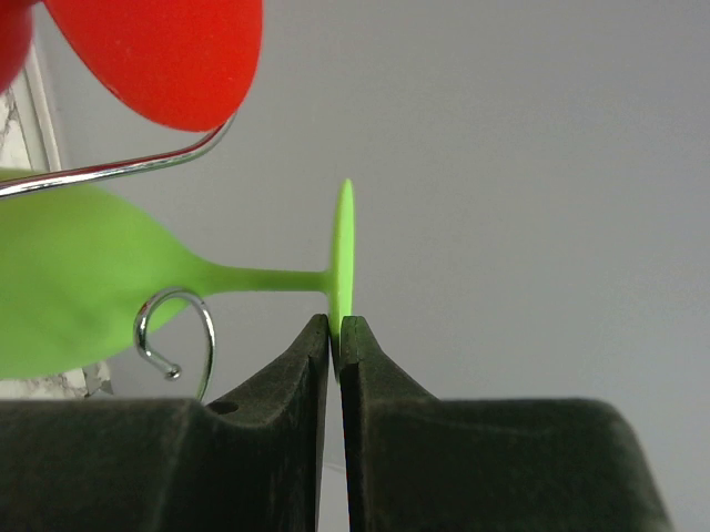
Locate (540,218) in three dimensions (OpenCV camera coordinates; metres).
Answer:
(0.152, -0.041, 0.361)

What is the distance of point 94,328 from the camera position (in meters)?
0.15

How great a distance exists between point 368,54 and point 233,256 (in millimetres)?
242

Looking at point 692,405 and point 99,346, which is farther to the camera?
point 692,405

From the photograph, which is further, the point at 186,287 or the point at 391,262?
the point at 391,262

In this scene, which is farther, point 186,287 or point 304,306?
point 304,306

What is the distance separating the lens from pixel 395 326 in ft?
1.46

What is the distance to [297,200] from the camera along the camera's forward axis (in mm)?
416

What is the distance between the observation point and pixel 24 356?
0.487 feet

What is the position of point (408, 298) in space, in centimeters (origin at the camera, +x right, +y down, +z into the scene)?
(5.1, 3.0, 42.8)

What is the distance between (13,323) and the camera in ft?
0.47

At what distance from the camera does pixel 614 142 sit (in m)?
0.32

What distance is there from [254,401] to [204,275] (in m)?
0.09

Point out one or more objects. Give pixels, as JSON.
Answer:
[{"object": "green wine glass", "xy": [345, 245]}]

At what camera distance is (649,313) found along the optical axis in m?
0.36

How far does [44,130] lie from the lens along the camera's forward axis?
1.427 ft

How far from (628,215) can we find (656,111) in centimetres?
7.8

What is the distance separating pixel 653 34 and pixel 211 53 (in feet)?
1.02
